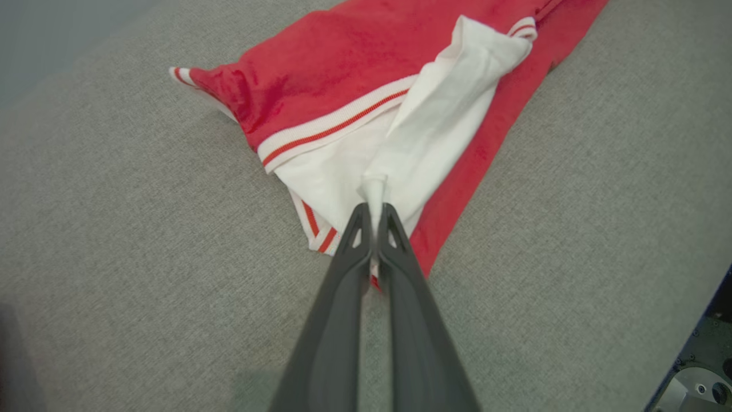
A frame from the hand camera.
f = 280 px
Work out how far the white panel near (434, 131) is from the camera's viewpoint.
~13.3 centimetres
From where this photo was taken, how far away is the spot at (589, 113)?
~18.1 centimetres
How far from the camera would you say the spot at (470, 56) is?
~12.3 centimetres
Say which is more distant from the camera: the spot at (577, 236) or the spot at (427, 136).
The spot at (577, 236)
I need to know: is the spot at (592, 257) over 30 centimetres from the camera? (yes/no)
No
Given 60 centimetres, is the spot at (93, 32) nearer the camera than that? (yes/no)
Yes
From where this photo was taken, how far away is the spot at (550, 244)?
~15.7 centimetres
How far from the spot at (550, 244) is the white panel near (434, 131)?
~9.6 centimetres
